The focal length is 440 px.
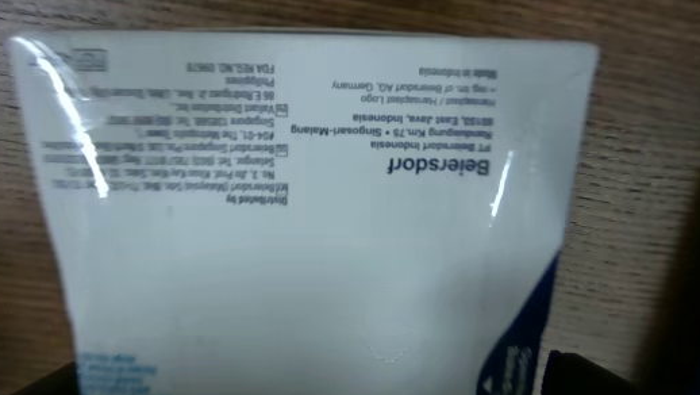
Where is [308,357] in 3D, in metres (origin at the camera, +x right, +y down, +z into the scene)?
(-0.007, 0.026, 0.070)

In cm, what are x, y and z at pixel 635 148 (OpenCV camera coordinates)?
(6.8, -1.2, 10.4)

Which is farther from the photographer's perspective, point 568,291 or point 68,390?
point 568,291

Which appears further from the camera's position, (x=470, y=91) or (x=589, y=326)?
(x=589, y=326)

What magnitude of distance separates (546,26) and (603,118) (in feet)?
0.08

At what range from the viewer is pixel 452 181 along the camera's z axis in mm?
66

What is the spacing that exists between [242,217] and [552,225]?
47 mm

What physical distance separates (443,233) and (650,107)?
7.0cm

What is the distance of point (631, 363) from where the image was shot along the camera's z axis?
11.8cm

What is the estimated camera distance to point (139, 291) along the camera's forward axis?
67 mm

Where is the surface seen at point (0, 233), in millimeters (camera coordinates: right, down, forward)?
(-87, 9, 107)

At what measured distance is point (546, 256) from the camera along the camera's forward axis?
0.07 metres

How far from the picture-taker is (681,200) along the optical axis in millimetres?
107

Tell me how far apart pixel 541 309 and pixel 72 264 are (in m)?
0.07

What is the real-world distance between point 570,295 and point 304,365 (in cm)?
7.8

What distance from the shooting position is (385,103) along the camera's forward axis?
0.06m

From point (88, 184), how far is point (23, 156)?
0.187 feet

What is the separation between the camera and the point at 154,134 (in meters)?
0.06

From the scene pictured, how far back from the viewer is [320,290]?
0.222 ft

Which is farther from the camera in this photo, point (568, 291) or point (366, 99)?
point (568, 291)

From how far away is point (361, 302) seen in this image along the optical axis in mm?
69
